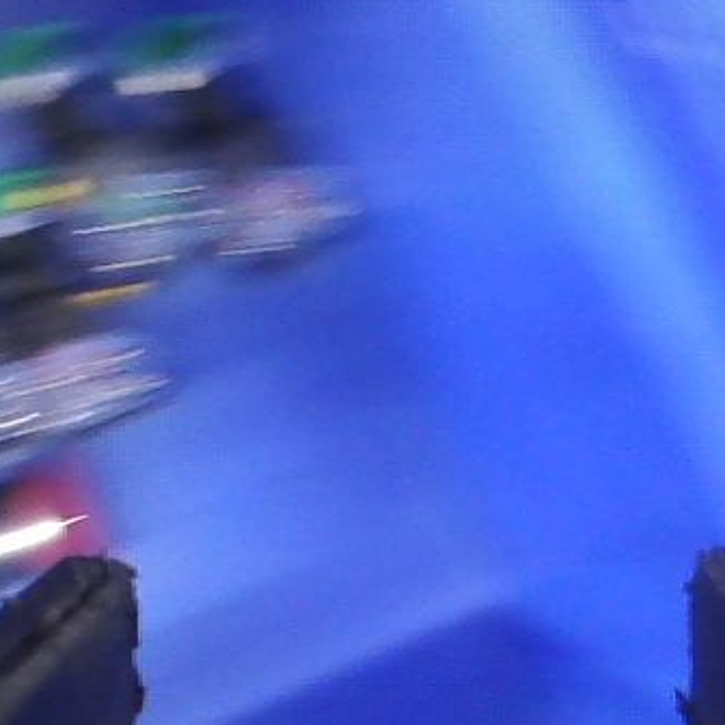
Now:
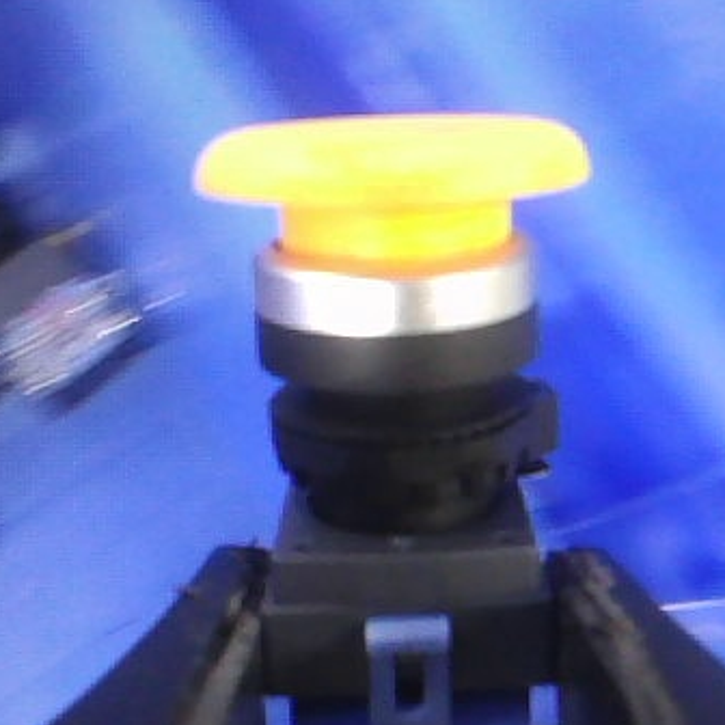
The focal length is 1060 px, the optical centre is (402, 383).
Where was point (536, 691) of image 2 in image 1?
moved
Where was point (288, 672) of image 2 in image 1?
moved
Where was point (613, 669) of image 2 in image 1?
on the gripper
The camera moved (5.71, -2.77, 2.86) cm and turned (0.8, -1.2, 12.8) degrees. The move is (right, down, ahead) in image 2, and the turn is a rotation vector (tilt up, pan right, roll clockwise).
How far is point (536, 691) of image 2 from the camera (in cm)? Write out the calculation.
In image 1: it moved, so can't triangulate
Depth by eye ≈ 11.2 cm
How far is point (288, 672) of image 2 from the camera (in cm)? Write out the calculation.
In image 1: it moved, so can't triangulate
Depth by eye ≈ 10.3 cm
